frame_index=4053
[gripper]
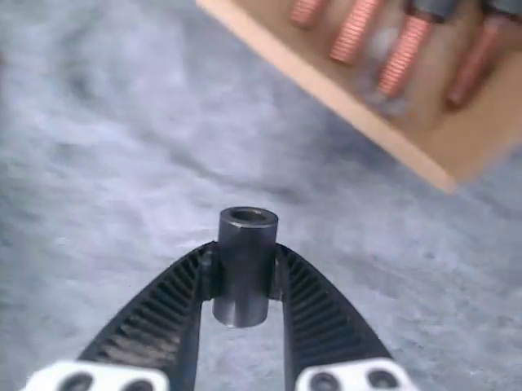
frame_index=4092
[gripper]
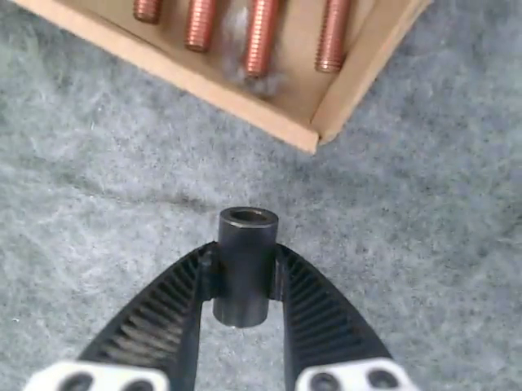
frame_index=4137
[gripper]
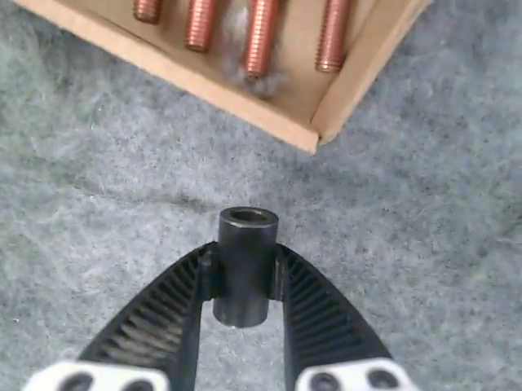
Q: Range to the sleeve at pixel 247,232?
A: Roughly 11.6 centimeters
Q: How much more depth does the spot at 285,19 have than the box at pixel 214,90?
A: Roughly 3.4 centimeters
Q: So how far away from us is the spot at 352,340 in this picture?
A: Roughly 8.7 centimeters
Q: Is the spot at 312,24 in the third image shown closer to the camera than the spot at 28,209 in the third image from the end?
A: Yes
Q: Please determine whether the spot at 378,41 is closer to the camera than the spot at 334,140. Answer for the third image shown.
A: Yes
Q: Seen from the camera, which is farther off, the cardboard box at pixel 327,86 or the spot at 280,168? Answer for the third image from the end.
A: The spot at 280,168
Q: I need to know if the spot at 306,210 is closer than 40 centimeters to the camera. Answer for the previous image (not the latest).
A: Yes
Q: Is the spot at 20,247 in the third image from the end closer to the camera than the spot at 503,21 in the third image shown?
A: No
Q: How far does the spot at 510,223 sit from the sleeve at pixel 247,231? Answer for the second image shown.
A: Roughly 11.2 centimeters
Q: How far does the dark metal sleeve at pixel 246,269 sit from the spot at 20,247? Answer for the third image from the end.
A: Roughly 12.7 centimeters
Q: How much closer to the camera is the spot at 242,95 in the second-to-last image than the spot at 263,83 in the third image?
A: 2.5 centimeters
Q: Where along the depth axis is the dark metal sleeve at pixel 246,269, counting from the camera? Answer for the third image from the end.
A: Roughly 11.8 centimeters
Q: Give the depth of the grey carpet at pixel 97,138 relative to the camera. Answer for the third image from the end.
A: Roughly 16.1 centimeters
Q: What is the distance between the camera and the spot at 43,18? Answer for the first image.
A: Roughly 14.7 centimeters
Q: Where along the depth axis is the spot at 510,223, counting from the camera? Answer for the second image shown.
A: Roughly 15.2 centimeters
